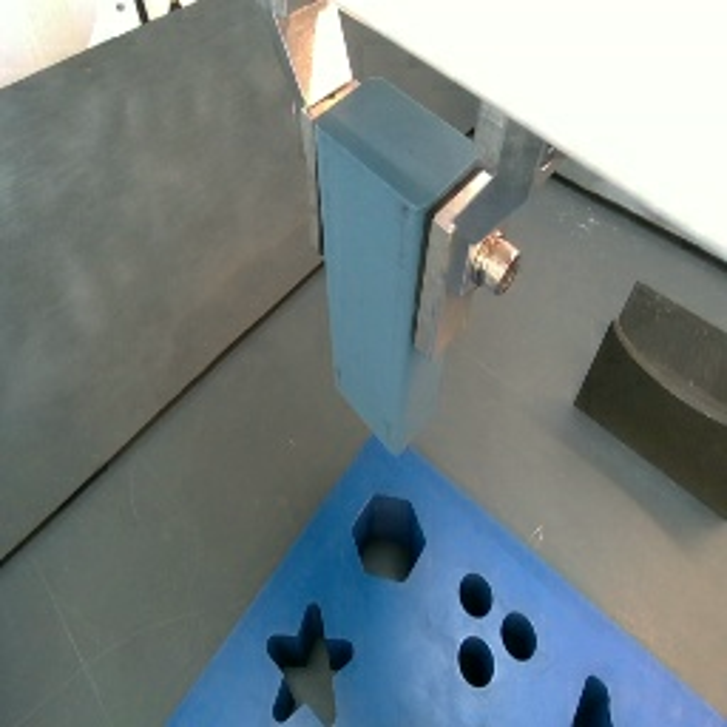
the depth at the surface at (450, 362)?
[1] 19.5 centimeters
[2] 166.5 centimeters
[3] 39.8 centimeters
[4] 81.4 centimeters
3
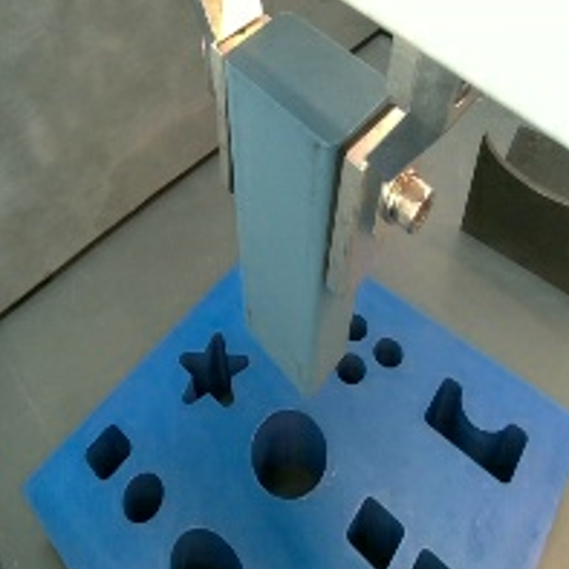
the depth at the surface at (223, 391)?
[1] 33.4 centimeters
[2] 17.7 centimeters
1
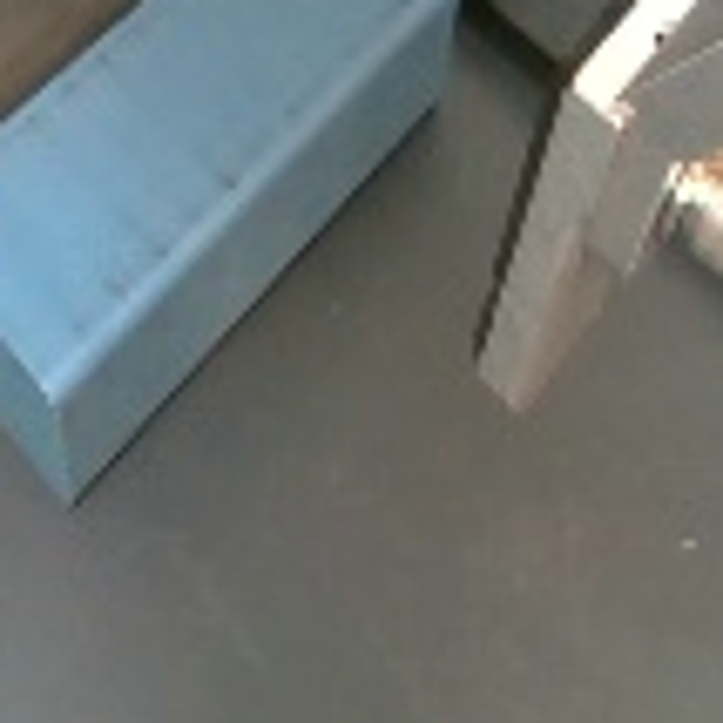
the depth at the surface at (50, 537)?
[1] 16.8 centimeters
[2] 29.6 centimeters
1
